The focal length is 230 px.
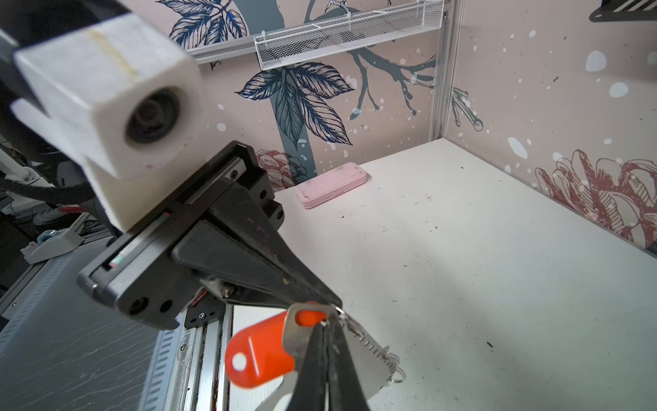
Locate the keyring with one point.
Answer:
(393,361)

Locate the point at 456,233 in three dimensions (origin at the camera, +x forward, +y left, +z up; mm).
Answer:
(483, -270, -62)

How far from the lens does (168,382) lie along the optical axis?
1.196ft

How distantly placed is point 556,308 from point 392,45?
674 mm

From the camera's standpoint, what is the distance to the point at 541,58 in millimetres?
492

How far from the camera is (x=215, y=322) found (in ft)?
1.404

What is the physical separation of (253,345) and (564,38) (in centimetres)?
70.1

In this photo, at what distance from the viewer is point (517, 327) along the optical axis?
1.111 ft

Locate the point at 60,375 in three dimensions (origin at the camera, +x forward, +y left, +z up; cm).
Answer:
(40.1, 46.6, -28.3)

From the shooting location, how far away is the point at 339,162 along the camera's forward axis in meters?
0.811

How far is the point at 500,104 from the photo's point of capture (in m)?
0.606

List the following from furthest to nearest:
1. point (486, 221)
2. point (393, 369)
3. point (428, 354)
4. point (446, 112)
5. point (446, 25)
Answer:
1. point (446, 112)
2. point (446, 25)
3. point (486, 221)
4. point (428, 354)
5. point (393, 369)

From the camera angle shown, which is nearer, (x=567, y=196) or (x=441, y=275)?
(x=441, y=275)

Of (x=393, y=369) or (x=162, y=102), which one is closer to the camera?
(x=162, y=102)

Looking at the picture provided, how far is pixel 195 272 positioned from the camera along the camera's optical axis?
12.2cm

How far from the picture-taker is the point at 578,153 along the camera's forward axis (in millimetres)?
476

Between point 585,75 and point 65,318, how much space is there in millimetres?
1145

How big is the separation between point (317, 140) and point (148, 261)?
2.245ft
